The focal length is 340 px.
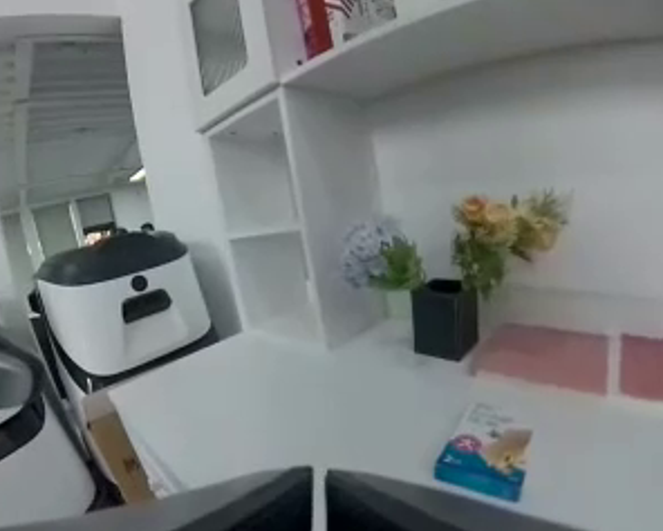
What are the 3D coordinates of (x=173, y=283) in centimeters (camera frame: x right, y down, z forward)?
(-53.1, 5.2, 107.3)

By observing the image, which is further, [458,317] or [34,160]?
[34,160]

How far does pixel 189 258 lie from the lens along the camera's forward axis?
1169 millimetres

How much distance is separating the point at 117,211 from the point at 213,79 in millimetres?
5734

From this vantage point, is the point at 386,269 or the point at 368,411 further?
the point at 386,269

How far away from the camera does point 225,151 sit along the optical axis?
0.779m

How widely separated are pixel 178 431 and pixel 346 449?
26.3 centimetres

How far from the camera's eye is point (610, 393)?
1.144 ft

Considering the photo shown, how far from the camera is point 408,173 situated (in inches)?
28.20

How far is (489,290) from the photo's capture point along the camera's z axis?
1.568 ft

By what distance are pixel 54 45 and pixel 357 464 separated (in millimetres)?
2935

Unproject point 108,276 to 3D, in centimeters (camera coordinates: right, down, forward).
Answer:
(-67.5, 2.0, 91.6)

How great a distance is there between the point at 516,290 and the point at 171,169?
1.436m

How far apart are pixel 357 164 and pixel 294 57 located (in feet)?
0.814

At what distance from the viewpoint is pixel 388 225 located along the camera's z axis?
0.522 meters

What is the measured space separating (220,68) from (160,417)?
68.8cm

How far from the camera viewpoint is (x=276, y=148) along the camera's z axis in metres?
0.897

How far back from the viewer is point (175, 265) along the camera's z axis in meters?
1.096

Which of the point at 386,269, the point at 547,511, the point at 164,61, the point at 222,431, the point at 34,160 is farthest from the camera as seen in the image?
the point at 34,160

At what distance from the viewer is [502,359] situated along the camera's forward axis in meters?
0.489

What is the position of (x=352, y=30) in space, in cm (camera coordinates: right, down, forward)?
(3.8, -41.7, 54.6)

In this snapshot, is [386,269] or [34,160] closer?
[386,269]

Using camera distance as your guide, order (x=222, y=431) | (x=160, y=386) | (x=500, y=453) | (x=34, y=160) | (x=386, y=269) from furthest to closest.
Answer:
(x=34, y=160)
(x=160, y=386)
(x=386, y=269)
(x=222, y=431)
(x=500, y=453)
